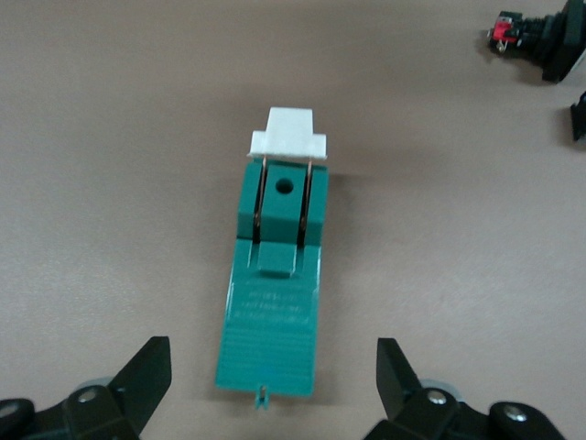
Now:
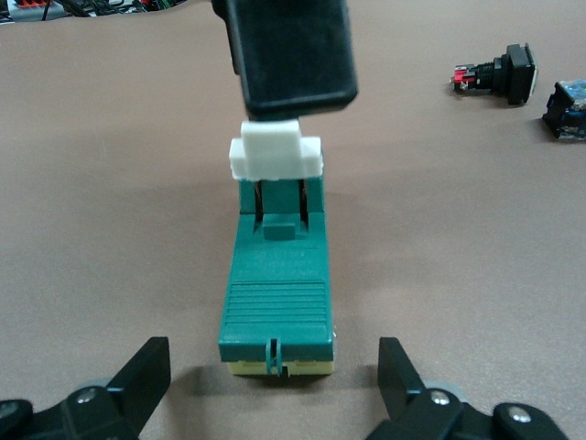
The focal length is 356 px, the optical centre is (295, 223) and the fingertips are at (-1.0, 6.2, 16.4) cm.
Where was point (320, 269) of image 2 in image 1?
[309, 317]
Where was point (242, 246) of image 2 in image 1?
[238, 280]
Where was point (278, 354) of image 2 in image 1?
[266, 400]
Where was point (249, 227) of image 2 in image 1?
[246, 254]
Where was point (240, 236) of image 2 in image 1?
[237, 266]
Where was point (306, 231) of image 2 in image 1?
[300, 268]
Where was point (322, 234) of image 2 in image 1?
[315, 275]
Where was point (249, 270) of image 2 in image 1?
[243, 311]
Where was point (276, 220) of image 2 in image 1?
[272, 253]
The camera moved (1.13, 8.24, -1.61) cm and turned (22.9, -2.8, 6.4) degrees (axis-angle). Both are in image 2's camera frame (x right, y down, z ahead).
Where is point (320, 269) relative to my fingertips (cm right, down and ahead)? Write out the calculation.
In image 1: (309, 317)
Lens distortion: small
Corrected for the turn = (309, 317) rotated by (-22.9, 2.8, -6.4) degrees = (354, 495)
Parallax in y = 495 - 269 = 226 px
Pixels from centre = 495 - 223 = 272 px
Depth = (focal length · move down - pixels from centre · move ahead) / parallax = (356 · 8.24 - 272 · (-1.61)) / 226 = (2933.44 - (-437.92)) / 226 = 3371.36 / 226 = 14.9 cm
Right of the camera = (x - centre x) · depth / focal length = (320 - 295) · 14.9 / 356 = 1.0 cm
Down from the camera = (y - centre y) · depth / focal length = (269 - 223) · 14.9 / 356 = 1.9 cm
From the fingertips = (right, down, depth) - fingertips = (1.0, 1.9, 14.9) - (-1.0, 6.2, 16.4) = (2.0, -4.3, -1.5) cm
Between the fingers? no
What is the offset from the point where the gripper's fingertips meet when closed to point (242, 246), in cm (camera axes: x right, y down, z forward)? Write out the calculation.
In image 1: (238, 280)
Lens distortion: small
Corrected for the turn = (238, 280) rotated by (-22.9, 2.8, -6.4) degrees = (265, 451)
Parallax in y = 451 - 246 = 205 px
Pixels from centre = 451 - 223 = 228 px
Depth = (focal length · move down - pixels from centre · move ahead) / parallax = (356 · 8.24 - 228 · (-1.61)) / 205 = (2933.44 - (-367.08)) / 205 = 3300.52 / 205 = 16.1 cm
Right of the camera = (x - centre x) · depth / focal length = (242 - 295) · 16.1 / 356 = -2.4 cm
Down from the camera = (y - centre y) · depth / focal length = (246 - 223) · 16.1 / 356 = 1.0 cm
From the fingertips = (right, down, depth) - fingertips = (-2.4, 1.0, 16.1) - (-1.0, 6.2, 16.4) = (-1.4, -5.2, -0.3) cm
Between the fingers? no
